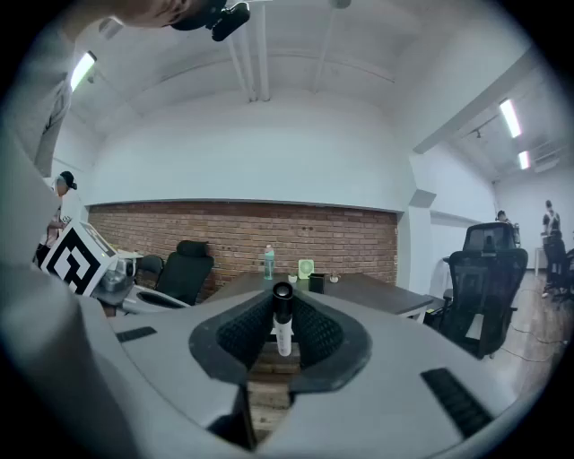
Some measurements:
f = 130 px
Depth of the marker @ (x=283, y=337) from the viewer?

The marker @ (x=283, y=337) sits about 0.114m away.

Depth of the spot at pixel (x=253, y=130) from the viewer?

The spot at pixel (x=253, y=130) sits about 1.288m away.

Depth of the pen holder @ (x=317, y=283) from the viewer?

The pen holder @ (x=317, y=283) sits about 0.724m away.

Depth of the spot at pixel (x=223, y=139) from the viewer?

The spot at pixel (x=223, y=139) sits about 1.269m away.

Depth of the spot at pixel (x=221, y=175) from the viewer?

The spot at pixel (x=221, y=175) sits about 1.220m away.

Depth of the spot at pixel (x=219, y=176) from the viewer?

The spot at pixel (x=219, y=176) sits about 1.219m away.

